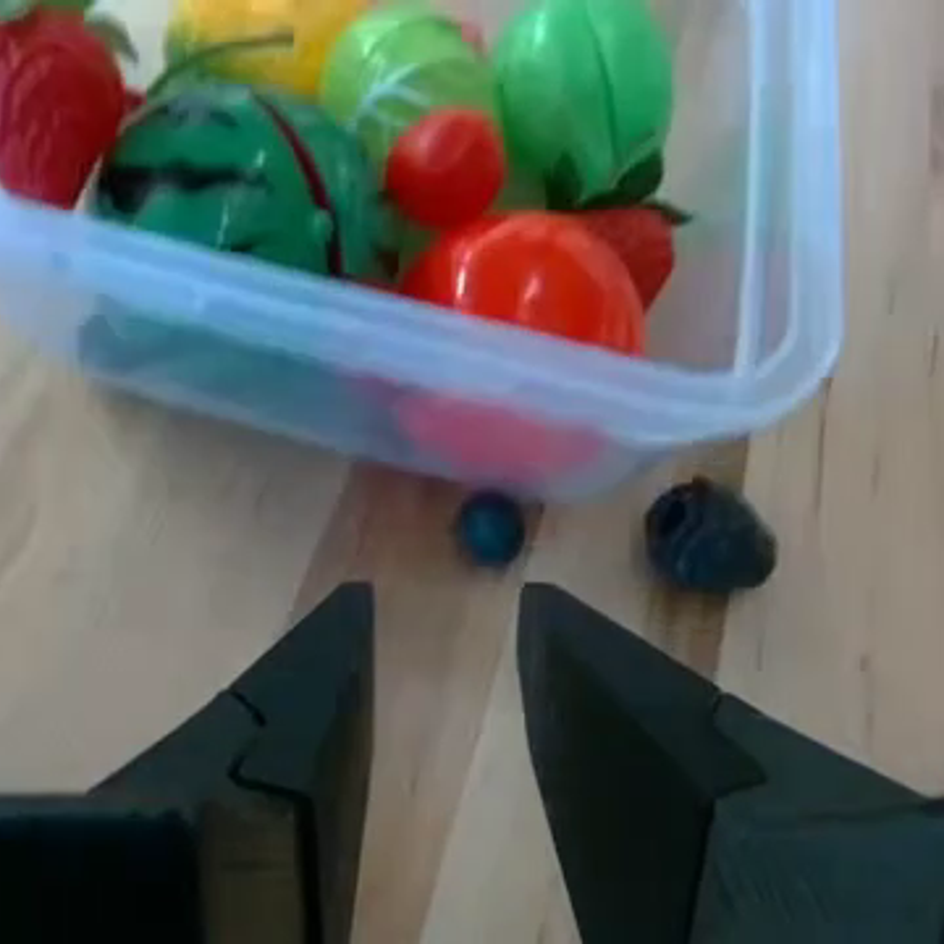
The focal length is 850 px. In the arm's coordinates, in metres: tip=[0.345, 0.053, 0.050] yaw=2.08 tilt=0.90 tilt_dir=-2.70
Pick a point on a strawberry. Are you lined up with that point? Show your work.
Strawberry: at (30, 95)
Where the gripper would land if lowered vertically: (409, 751)
Error right in the image ≈ -0.069 m
Error up in the image ≈ 0.086 m
Image right, in the arm's axes = (cos(yaw), sin(yaw)) = (cos(2.08), sin(2.08)) = (-0.487, 0.873)
Image up, in the arm's axes = (-sin(yaw), cos(yaw)) = (-0.873, -0.487)
Move = error right × image right + error up × image up = -0.069 × (-0.487, 0.873) + 0.086 × (-0.873, -0.487) = (-0.041, -0.102) m
Target = tip + move = (0.345, 0.053) + (-0.041, -0.102) = (0.304, -0.049) m
Length of the move = √((-0.041)² + (-0.102)²) = 0.110 m
Lined up (within 0.02 m)? 0.110 ≥ 0.02, so no
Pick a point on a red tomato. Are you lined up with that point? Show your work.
Red tomato: at (531, 276)
Where the gripper would land if lowered vertically: (409, 751)
Error right in the image ≈ 0.020 m
Error up in the image ≈ 0.079 m
Image right, in the arm's axes = (cos(yaw), sin(yaw)) = (cos(2.08), sin(2.08)) = (-0.487, 0.873)
Image up, in the arm's axes = (-sin(yaw), cos(yaw)) = (-0.873, -0.487)
Move = error right × image right + error up × image up = 0.020 × (-0.487, 0.873) + 0.079 × (-0.873, -0.487) = (-0.079, -0.021) m
Target = tip + move = (0.345, 0.053) + (-0.079, -0.021) = (0.266, 0.032) m
Length of the move = √((-0.079)² + (-0.021)²) = 0.082 m
Lined up (within 0.02 m)? 0.082 ≥ 0.02, so no
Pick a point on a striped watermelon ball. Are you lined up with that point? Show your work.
Striped watermelon ball: at (226, 179)
Where the gripper would land if lowered vertically: (409, 751)
Error right in the image ≈ -0.038 m
Error up in the image ≈ 0.082 m
Image right, in the arm's axes = (cos(yaw), sin(yaw)) = (cos(2.08), sin(2.08)) = (-0.487, 0.873)
Image up, in the arm's axes = (-sin(yaw), cos(yaw)) = (-0.873, -0.487)
Move = error right × image right + error up × image up = -0.038 × (-0.487, 0.873) + 0.082 × (-0.873, -0.487) = (-0.053, -0.073) m
Target = tip + move = (0.345, 0.053) + (-0.053, -0.073) = (0.292, -0.020) m
Length of the move = √((-0.053)² + (-0.073)²) = 0.090 m
Lined up (within 0.02 m)? 0.090 ≥ 0.02, so no
